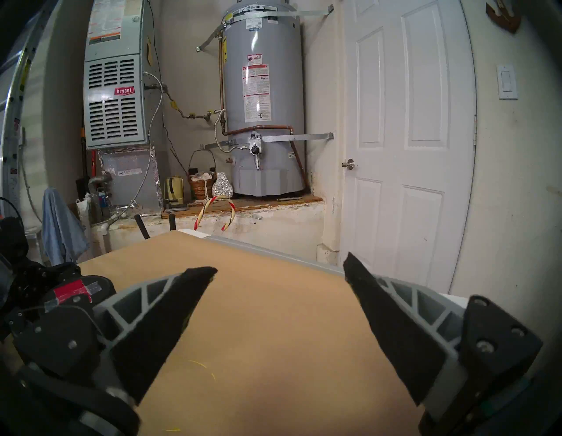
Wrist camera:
Of the spot at 138,83 and the spot at 467,186, the more remote from the camera is the spot at 138,83.
A straight line from the spot at 138,83 to the spot at 295,52 would be 1101 mm long.
distance from the spot at 467,186 to the spot at 327,231 is roughly 1035 mm
The spot at 399,204 and the spot at 327,231 differ in depth, and the closer of them is the spot at 399,204.
When the spot at 295,52 and the spot at 431,68 are compared by camera distance, the farther is the spot at 295,52.
The spot at 95,227 is at a depth of 1112 mm.
